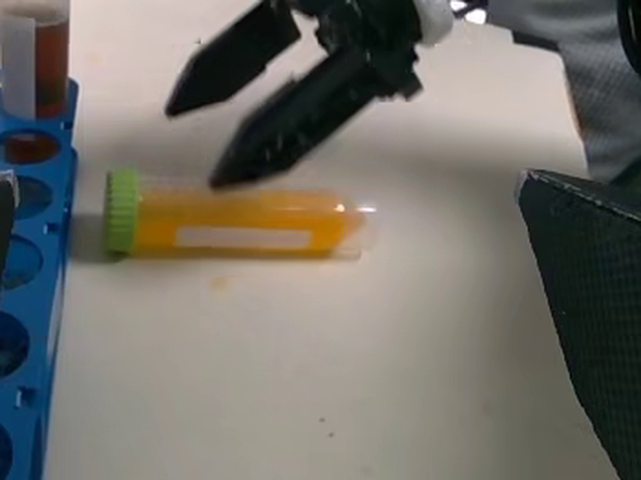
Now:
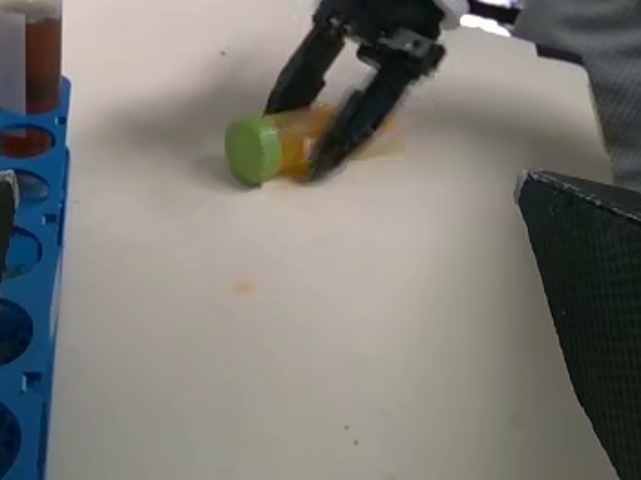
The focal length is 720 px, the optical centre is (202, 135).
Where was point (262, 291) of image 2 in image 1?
[250, 284]
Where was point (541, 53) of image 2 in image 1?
[517, 40]
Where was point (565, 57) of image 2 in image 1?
[540, 44]
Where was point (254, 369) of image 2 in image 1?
[244, 361]
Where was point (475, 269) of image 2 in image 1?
[457, 257]
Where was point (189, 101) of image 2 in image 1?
hidden
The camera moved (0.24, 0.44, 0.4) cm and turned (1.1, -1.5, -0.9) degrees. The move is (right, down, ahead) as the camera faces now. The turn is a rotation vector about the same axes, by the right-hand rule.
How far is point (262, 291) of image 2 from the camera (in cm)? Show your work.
Same point in image 1: (250, 284)
Lens distortion: small
With the camera's turn undone = (250, 284) rotated by (-1.1, 1.5, 0.9) degrees = (267, 300)
Parallax in y = 300 - 291 = 9 px, too small to triangulate
Depth ~ 28.4 cm
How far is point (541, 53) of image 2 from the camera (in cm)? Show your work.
Same point in image 1: (517, 40)
Lens distortion: small
With the camera's turn undone = (517, 40) rotated by (-1.1, 1.5, 0.9) degrees = (540, 58)
Parallax in y = 58 - 53 = 5 px, too small to triangulate
Depth ~ 68.8 cm
